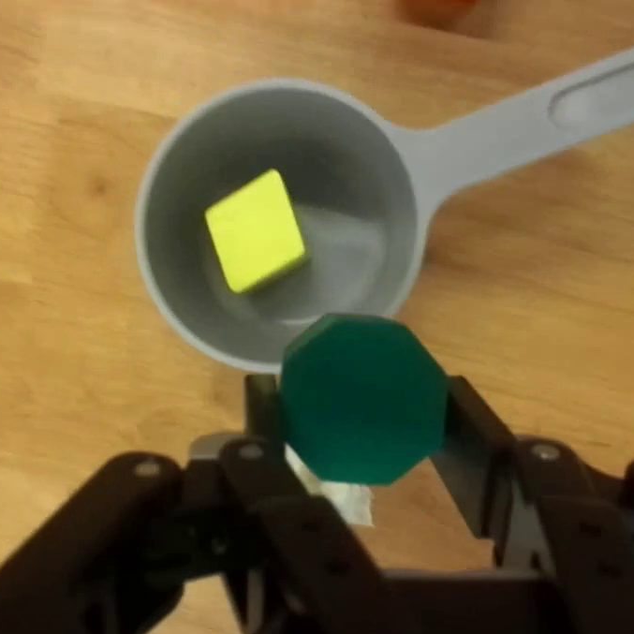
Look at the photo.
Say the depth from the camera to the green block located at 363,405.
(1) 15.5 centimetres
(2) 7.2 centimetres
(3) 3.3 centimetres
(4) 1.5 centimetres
1
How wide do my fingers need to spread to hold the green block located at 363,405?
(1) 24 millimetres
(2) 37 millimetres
2
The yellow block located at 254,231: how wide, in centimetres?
2.9 centimetres
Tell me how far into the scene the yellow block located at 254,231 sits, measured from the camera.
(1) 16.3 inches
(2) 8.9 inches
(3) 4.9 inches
2
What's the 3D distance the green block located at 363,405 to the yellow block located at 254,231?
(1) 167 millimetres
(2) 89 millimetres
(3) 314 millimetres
2
